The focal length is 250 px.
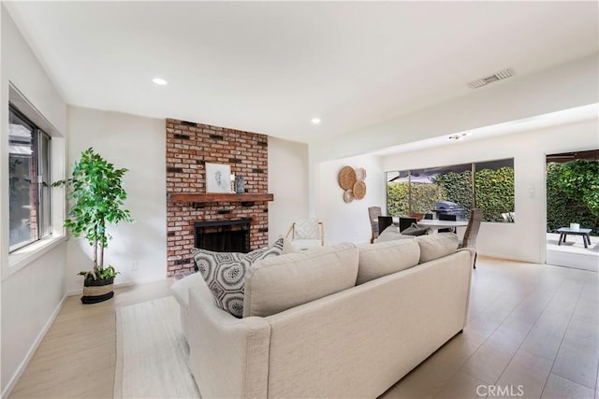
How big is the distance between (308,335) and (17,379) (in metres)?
2.08

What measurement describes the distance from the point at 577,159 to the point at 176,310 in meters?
6.38

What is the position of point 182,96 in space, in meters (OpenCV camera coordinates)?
(-1.40, -1.22, 2.98)

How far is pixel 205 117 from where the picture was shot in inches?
146

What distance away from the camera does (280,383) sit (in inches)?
40.0

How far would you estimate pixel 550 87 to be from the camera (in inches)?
96.0

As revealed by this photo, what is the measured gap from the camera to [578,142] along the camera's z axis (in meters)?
3.98

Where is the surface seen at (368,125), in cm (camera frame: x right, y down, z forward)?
(115, -123, 418)

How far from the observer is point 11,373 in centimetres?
162

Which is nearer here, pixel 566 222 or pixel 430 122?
pixel 430 122

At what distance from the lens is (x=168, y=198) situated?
12.5 feet

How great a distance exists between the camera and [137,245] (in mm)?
3600

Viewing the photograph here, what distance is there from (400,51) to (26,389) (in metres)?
3.63

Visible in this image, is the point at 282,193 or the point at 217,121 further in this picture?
the point at 282,193

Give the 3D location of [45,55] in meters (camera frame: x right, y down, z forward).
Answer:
(-2.17, -1.23, 2.13)

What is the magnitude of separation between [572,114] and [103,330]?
617cm

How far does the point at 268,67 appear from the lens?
236 cm

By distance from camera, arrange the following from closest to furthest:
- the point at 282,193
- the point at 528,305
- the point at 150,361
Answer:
1. the point at 150,361
2. the point at 528,305
3. the point at 282,193

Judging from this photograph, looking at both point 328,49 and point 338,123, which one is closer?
point 328,49

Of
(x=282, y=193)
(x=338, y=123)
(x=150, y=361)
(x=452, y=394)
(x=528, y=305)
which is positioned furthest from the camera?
(x=282, y=193)

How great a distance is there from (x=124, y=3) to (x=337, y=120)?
9.39 ft

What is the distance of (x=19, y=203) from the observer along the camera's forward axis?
7.03 ft

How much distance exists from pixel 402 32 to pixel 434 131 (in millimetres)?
1799
